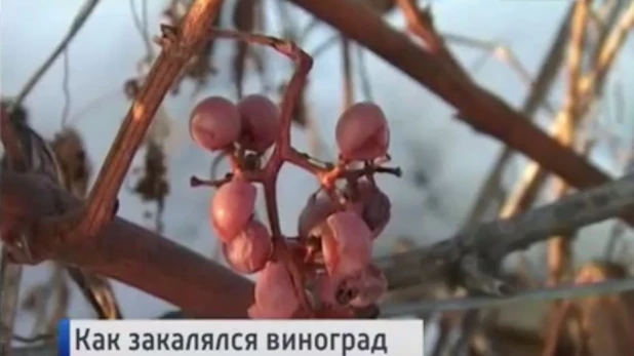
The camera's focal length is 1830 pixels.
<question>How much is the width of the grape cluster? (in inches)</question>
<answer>~2.0 in</answer>
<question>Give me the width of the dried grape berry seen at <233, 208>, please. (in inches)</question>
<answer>~0.5 in</answer>
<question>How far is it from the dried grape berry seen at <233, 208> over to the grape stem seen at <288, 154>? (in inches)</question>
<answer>~0.8 in</answer>
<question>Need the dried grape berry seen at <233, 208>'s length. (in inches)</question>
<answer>~0.7 in</answer>
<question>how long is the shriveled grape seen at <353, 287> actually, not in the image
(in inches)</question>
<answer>~0.7 in</answer>
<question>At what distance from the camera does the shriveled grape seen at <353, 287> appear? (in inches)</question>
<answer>~19.2 in</answer>
